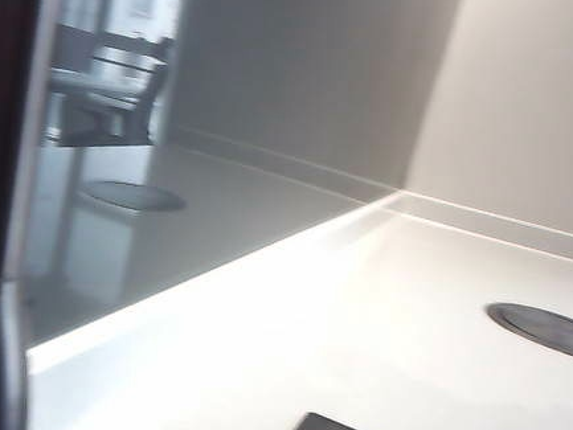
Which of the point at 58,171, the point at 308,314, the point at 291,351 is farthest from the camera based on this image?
the point at 308,314

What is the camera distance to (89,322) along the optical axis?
35.4cm

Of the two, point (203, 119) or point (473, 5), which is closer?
point (203, 119)

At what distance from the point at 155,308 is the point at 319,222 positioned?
0.41 metres

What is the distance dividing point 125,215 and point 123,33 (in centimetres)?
10.8

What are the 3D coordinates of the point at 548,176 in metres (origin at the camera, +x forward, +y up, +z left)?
(1.211, 0.075, -0.518)

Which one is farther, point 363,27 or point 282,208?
point 363,27

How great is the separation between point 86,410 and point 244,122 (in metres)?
0.26

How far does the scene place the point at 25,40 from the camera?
0.14 m

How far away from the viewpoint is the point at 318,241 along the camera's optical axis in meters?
0.72

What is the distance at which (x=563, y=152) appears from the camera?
1.20m

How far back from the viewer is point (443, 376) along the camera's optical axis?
0.52m

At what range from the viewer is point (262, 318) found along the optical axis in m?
0.56

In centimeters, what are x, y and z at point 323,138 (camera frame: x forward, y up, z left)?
(69.8, 8.8, -4.3)

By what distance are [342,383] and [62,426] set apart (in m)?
0.21

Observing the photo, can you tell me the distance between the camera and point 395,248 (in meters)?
1.00

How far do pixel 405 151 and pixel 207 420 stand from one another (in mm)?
905

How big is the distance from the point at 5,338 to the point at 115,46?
0.681ft

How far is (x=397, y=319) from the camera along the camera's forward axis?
64.8 cm

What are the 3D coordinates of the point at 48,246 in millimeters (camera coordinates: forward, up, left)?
(314, -17, 126)

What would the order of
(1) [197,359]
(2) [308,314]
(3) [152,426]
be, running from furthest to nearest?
(2) [308,314] → (1) [197,359] → (3) [152,426]

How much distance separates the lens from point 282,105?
56.4 centimetres

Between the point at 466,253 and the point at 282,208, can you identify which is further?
the point at 466,253
